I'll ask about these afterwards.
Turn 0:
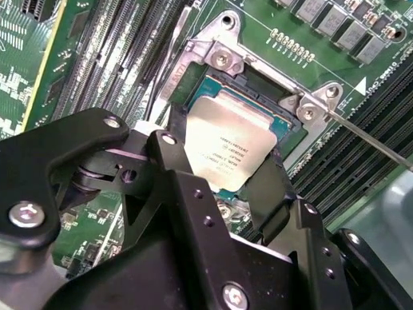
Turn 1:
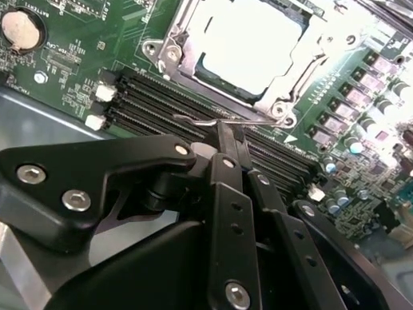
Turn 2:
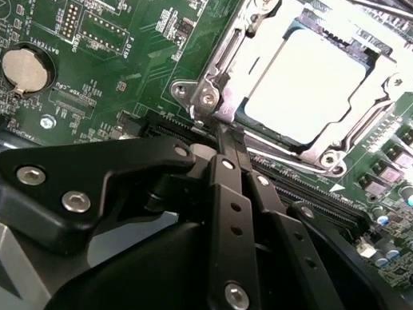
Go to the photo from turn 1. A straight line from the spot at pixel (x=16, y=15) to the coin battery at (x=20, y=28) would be 0.007 meters long.
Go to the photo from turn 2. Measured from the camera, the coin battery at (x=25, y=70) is 0.138 meters away.
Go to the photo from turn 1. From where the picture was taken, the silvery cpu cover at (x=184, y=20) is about 0.164 meters away.
